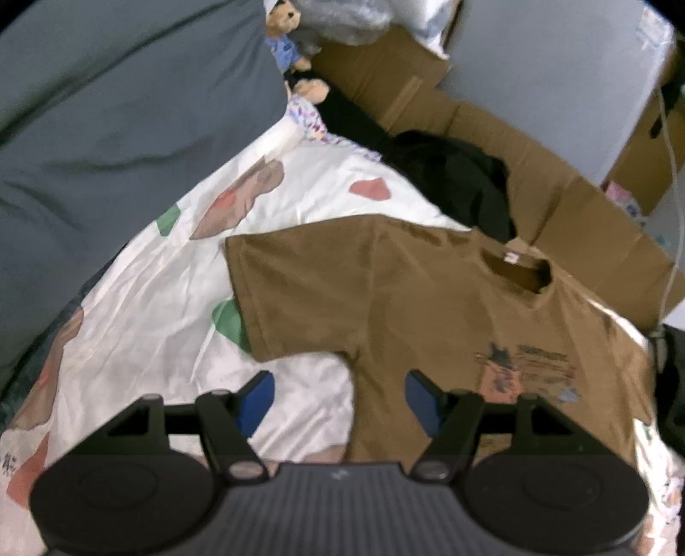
1. i need the depth for the surface at x=240, y=368
Measure in centimetres.
30.3
2. Checking: how far is the surface at x=525, y=382 from the surface at x=240, y=368 (centimetres)?
36.0
3. The surface at x=87, y=156 vs the surface at x=525, y=382, which is nearer the lens?
surface at x=87, y=156
4. What depth would a depth sensor at the camera report for the surface at x=203, y=146 (centimetres)?
34.1
5. Roughly how far is the surface at x=203, y=146 from the surface at x=354, y=510 in the actual scene (centimetres)?
41.4
